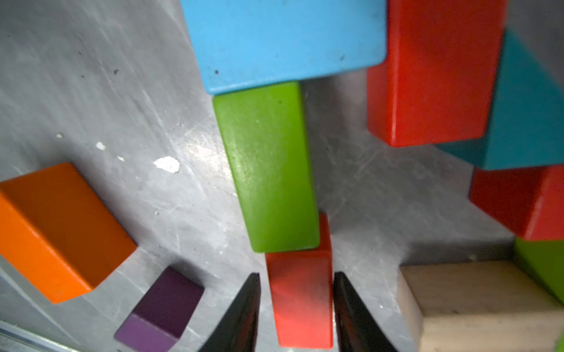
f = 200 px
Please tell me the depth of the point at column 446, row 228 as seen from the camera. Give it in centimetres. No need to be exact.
11 cm

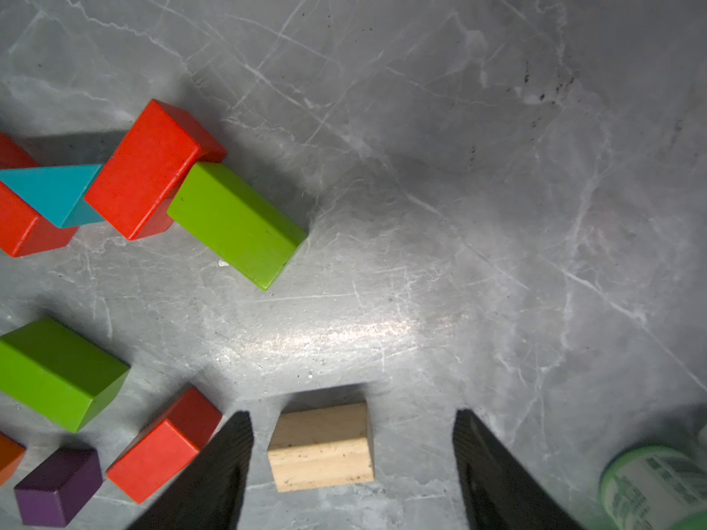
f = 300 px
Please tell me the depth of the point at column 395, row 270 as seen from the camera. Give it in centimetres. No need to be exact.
18 cm

